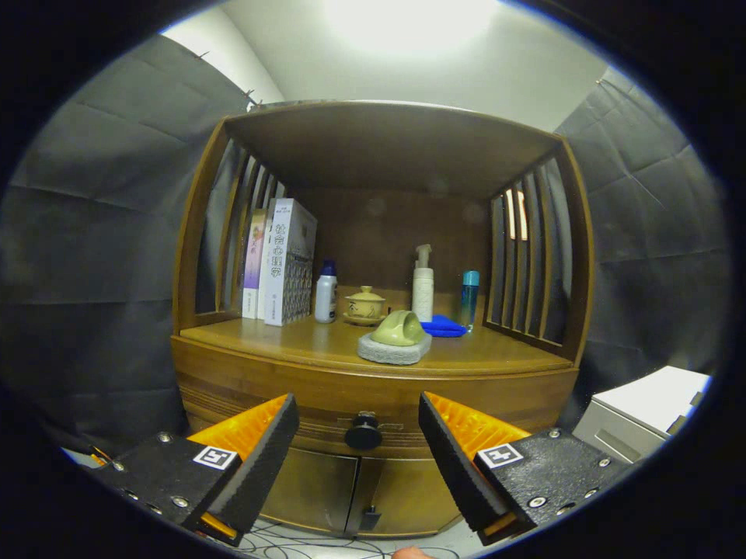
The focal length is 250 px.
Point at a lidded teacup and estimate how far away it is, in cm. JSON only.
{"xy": [365, 303], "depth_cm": 47.5}
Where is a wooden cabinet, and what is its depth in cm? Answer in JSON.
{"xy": [369, 388], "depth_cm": 23.9}
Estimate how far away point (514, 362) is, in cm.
25.9
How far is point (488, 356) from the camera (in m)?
0.291
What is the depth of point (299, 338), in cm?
33.9
